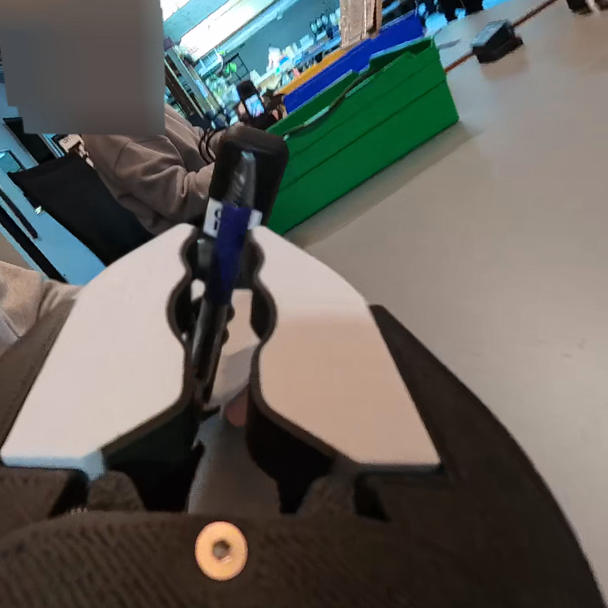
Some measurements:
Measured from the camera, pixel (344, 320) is 0.096m away.
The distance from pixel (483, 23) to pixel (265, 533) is 1.125m.
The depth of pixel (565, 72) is 0.474m.
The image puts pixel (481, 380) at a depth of 0.228m.
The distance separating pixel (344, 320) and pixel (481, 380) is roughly 0.154m.
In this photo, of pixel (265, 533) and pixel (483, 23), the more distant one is pixel (483, 23).
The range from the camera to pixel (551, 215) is 0.301m.
